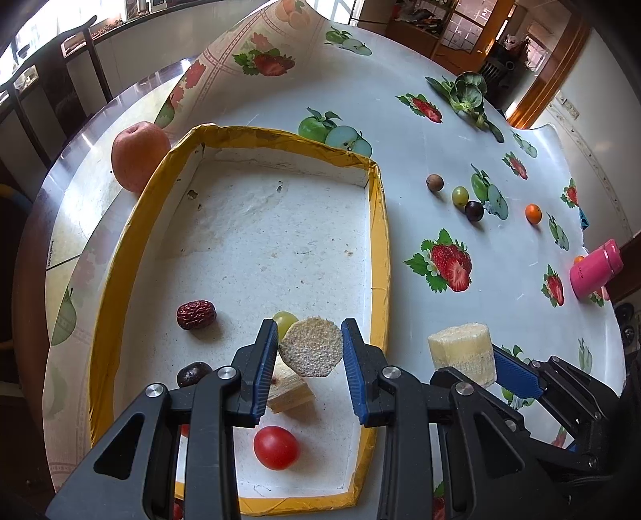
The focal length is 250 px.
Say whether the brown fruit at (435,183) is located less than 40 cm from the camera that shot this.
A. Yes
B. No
A.

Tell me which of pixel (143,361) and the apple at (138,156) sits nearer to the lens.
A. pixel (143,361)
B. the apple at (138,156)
A.

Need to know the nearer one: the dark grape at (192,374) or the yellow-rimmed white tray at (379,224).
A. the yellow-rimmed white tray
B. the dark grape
B.

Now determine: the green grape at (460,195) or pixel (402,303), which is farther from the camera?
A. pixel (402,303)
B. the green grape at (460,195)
B.

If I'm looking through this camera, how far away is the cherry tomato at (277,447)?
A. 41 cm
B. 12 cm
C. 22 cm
B.

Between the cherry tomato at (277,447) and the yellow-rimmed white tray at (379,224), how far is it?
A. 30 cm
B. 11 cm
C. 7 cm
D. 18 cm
D.

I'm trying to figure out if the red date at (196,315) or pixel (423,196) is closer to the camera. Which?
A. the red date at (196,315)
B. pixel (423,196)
A.

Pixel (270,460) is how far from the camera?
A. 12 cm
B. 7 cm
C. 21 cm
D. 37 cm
A.

